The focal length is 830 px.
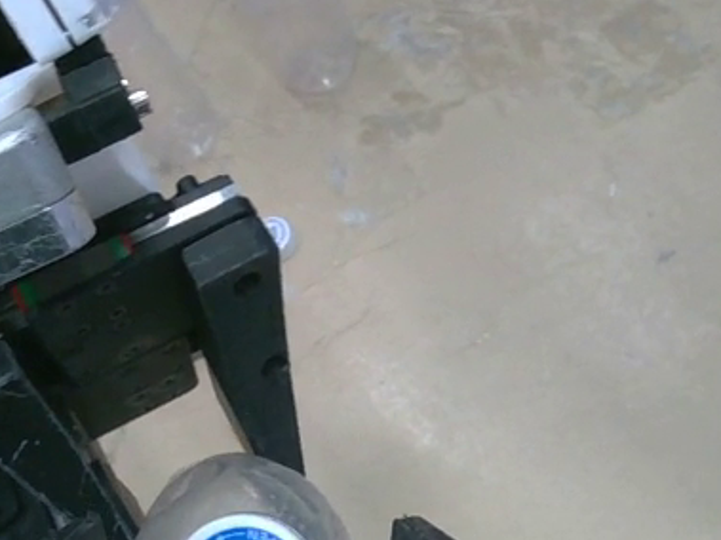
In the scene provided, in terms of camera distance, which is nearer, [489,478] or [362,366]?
[489,478]

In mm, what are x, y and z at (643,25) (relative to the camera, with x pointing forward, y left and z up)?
(569, -179, 156)

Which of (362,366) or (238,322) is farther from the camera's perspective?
(362,366)

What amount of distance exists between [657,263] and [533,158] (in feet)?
0.338

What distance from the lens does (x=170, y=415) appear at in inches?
21.16

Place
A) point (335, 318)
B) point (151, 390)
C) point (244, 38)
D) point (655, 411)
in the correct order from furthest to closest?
point (244, 38) > point (335, 318) > point (655, 411) > point (151, 390)

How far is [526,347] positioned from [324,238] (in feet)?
0.506

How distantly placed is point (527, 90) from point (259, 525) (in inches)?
18.45

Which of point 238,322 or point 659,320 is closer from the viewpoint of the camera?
point 238,322

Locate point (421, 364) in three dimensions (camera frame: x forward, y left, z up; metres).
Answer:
(0.506, -0.035, -0.058)

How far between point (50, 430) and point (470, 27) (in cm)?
48.5

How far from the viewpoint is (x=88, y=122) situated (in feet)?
0.480

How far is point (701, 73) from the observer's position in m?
0.542

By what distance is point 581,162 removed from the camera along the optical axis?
1.763 feet

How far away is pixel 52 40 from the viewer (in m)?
0.144

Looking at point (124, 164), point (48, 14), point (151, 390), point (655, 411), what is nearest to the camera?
point (48, 14)

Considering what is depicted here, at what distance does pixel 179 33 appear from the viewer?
68.8 cm

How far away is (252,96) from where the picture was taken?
63.6 centimetres

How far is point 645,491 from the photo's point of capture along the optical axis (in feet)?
1.454

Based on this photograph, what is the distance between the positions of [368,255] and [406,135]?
9.2 cm

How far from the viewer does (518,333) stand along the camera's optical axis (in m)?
0.499

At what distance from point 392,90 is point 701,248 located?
23.1 cm

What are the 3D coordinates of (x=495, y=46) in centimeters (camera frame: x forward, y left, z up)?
(59.4, -9.0, 15.2)
